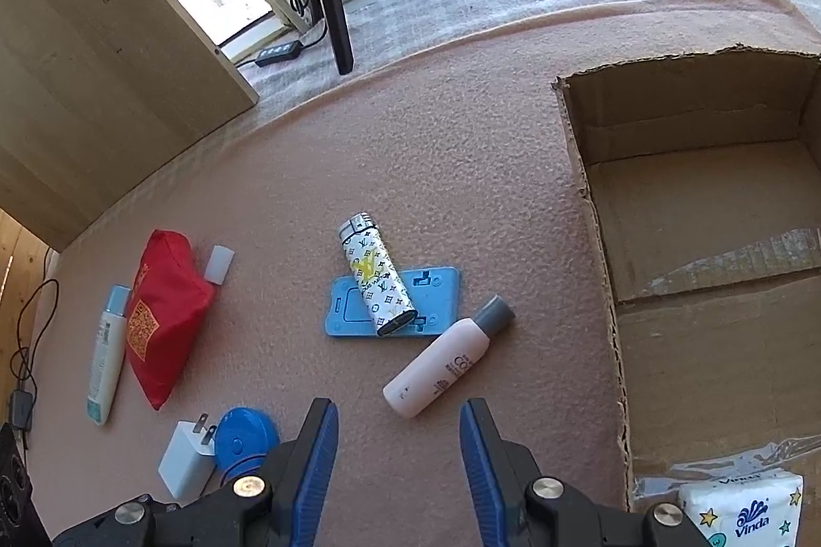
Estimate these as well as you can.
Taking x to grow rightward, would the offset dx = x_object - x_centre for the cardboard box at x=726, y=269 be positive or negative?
positive
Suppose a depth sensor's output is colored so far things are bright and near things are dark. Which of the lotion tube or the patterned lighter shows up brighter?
the lotion tube
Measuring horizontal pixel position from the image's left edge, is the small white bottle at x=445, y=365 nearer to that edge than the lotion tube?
no
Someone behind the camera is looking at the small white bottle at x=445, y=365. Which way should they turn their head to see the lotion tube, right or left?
left
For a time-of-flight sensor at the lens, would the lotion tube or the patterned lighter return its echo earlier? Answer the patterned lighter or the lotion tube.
the patterned lighter
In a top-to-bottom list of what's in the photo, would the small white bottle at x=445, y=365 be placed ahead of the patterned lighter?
no
